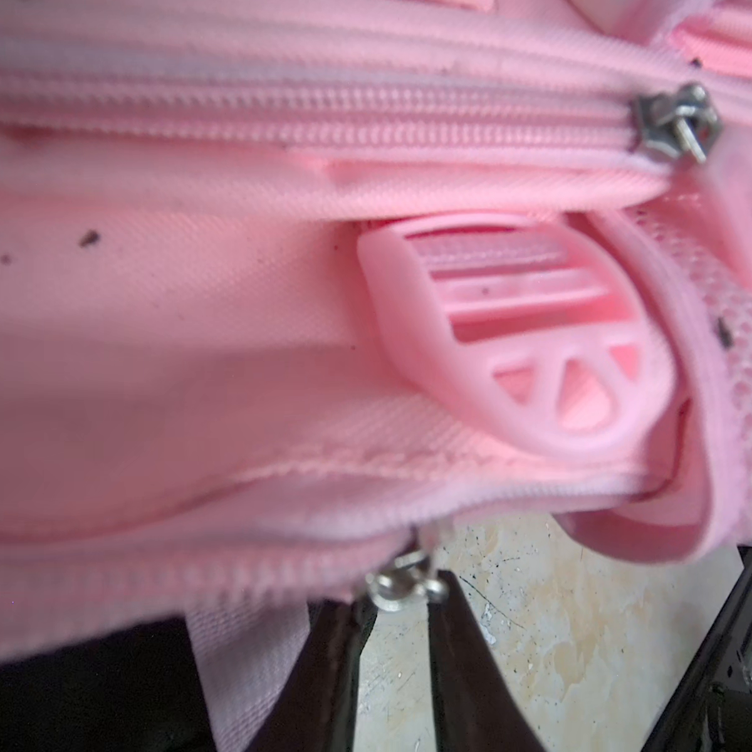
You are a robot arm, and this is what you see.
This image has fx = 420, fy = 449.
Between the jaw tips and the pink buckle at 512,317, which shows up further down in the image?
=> the jaw tips
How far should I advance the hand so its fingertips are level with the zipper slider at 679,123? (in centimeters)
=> 1.6
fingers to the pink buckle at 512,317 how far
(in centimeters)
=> 6.7
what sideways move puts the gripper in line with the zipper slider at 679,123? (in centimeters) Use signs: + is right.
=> 4.8
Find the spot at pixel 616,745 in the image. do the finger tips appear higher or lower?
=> higher
